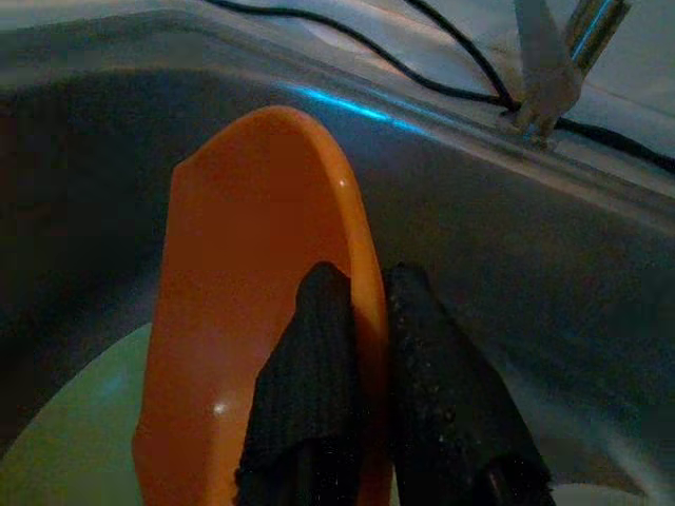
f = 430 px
depth of pixel (619, 122) ... 30 centimeters
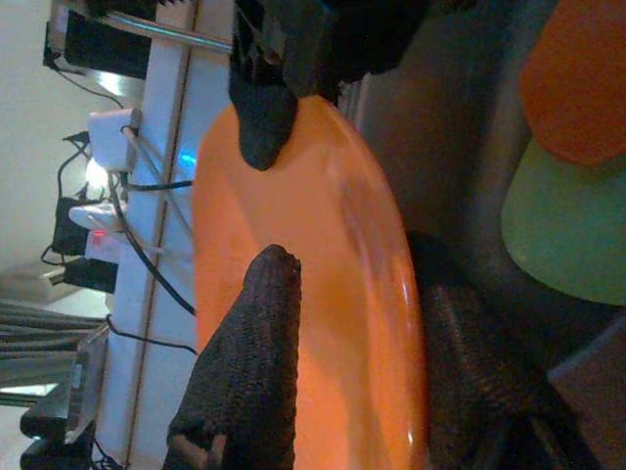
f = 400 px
depth of pixel (145, 299) ... 47 centimeters
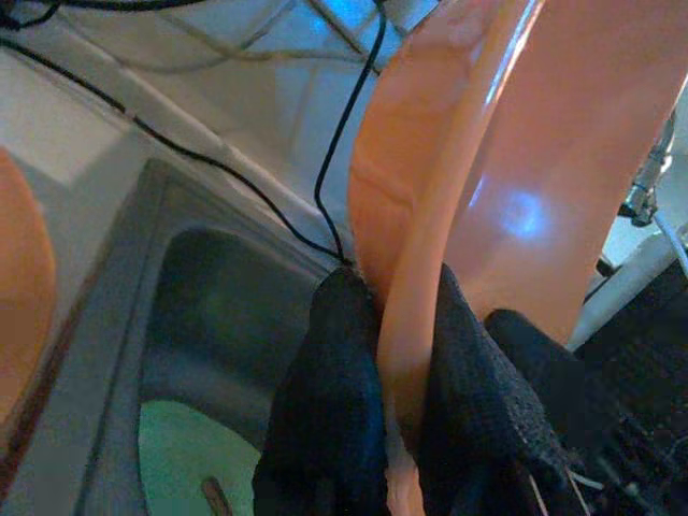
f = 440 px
depth of pixel (483, 201) ... 19 centimeters
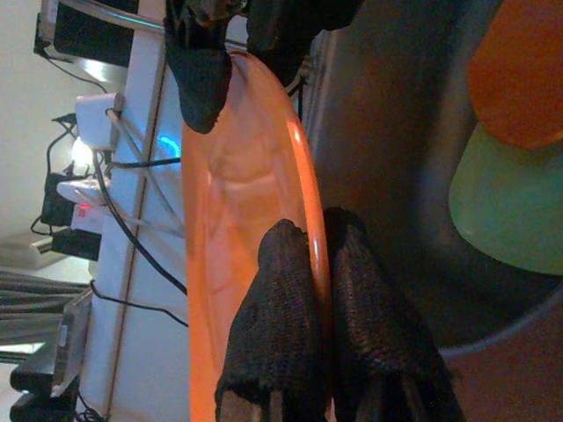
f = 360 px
depth of pixel (363, 149) ... 42 centimeters
